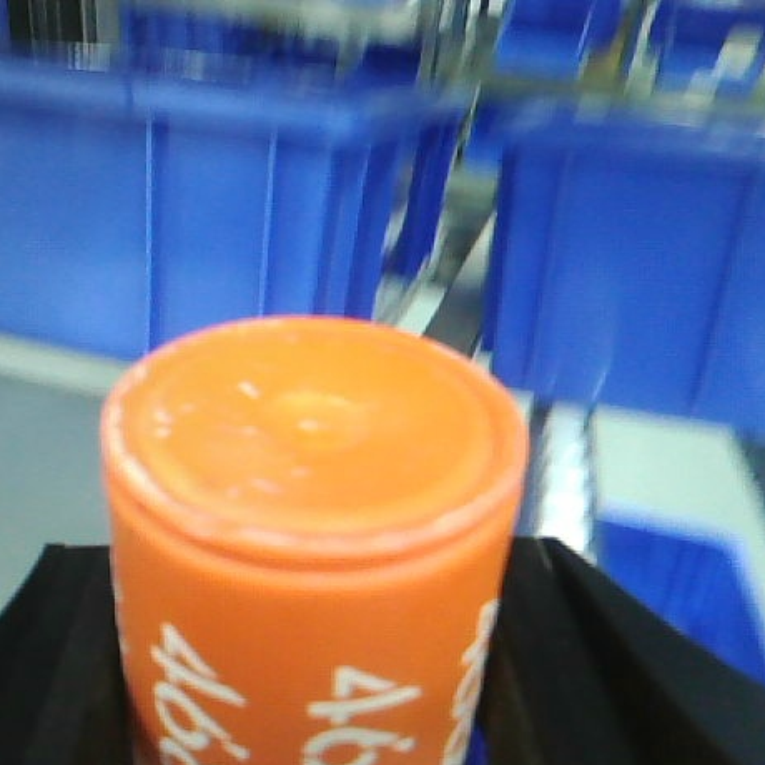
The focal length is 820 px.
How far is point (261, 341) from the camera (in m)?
0.101
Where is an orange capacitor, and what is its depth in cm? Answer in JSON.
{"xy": [311, 434], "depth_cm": 8.4}
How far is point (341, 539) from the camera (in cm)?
6.9
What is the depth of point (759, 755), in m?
0.062
